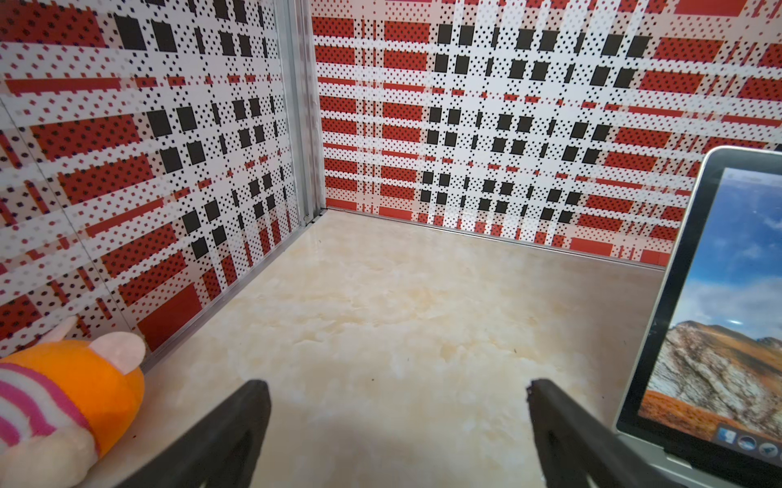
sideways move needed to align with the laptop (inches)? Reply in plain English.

8.5 inches to the right, more or less.

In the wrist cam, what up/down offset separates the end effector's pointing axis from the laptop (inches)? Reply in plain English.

You need 4.1 inches down.

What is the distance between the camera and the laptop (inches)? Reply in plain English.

About 7.6 inches from the camera.

